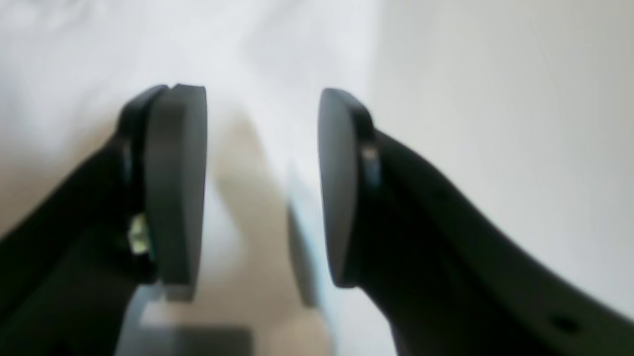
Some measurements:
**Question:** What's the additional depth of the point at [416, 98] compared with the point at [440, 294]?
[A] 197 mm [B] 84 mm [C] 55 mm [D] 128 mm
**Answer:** D

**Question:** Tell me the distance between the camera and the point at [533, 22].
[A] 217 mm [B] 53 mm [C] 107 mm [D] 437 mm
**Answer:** A

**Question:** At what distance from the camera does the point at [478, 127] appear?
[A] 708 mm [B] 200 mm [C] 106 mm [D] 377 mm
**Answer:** B

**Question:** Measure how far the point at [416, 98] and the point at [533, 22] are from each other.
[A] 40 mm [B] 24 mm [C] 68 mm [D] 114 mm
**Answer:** C

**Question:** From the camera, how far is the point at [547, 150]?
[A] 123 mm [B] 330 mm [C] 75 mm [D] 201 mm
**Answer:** D

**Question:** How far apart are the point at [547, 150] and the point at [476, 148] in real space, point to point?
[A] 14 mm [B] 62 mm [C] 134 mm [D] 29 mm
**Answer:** D

